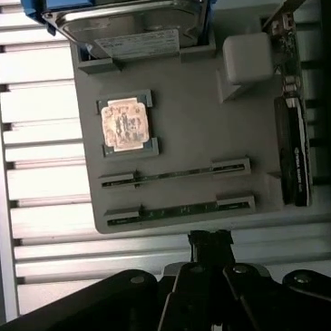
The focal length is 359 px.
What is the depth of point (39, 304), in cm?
36.7
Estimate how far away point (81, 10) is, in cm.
20.9
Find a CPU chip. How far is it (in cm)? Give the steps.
Location: (124, 125)
Endpoints: (121, 99), (129, 151)
Size in pixels = √((129 - 121)² + (151 - 99)²) = 53 px
Real size ≈ 5.1 cm
Distance from the camera = focal length × real size / size in pixels = 359 × 5.1 / 53 = 34.5 cm
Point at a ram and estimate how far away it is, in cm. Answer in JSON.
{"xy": [175, 174], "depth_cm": 35.2}
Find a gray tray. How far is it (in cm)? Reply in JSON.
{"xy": [194, 123], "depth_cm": 35.6}
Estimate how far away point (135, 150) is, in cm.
34.6
